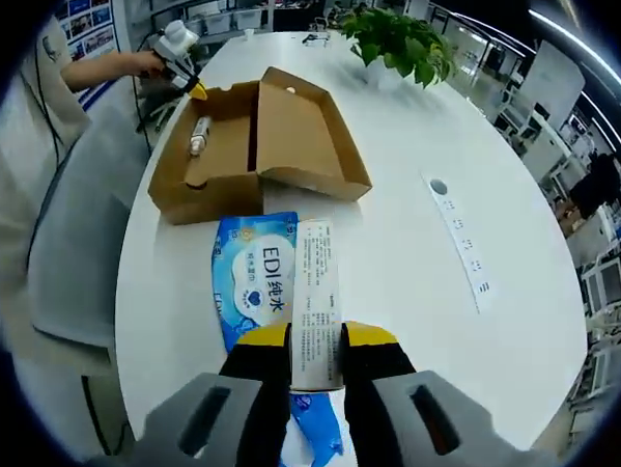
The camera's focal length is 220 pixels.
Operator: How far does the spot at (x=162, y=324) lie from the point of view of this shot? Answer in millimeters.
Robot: The camera is 228 millimeters from the spot at (x=162, y=324).
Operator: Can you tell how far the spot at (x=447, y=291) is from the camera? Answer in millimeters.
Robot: Roughly 274 millimeters from the viewpoint.
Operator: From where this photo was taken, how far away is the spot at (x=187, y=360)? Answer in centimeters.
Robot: The camera is 21.0 centimeters from the spot at (x=187, y=360).
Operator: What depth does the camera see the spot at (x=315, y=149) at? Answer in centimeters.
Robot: Somewhere near 34.8 centimeters.
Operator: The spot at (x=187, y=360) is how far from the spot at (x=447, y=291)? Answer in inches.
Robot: ~14.8 inches
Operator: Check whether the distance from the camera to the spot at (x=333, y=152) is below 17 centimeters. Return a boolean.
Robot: false
